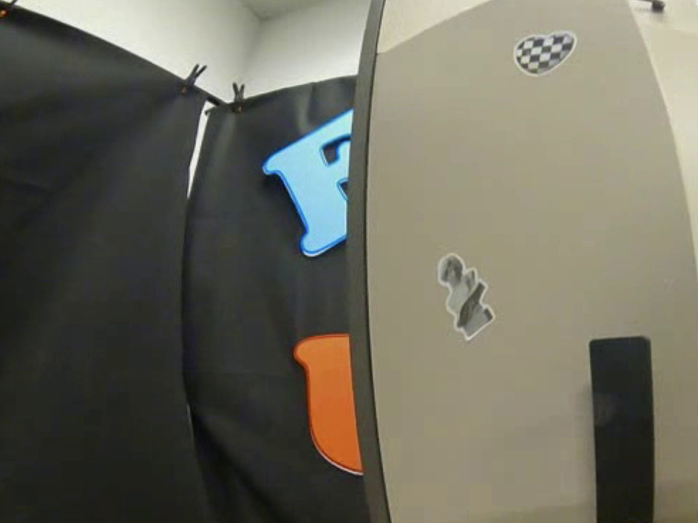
[request] How far from the spot at pixel (402,190) is the spot at pixel (386,206), in cm? A rough figure will do. Digits only.
[reply] 2
[request] Which is closer to where the photo was taken from, the spot at pixel (386,206) or the spot at pixel (159,167)?
[reply] spot at pixel (386,206)
[request] I'm wondering how far the spot at pixel (250,311) is from the spot at pixel (159,167). Answer in cm. A rough figure will do. Digits only.
[reply] 42
[request] The spot at pixel (402,190) is how far from the camera, in cm? A rough figure will do. Digits only.
[reply] 35
[request] I need the actual distance from the spot at pixel (179,200) to the spot at pixel (189,187), not the on-screen one. Answer in cm. A rough figure will do. Digits only.
[reply] 9
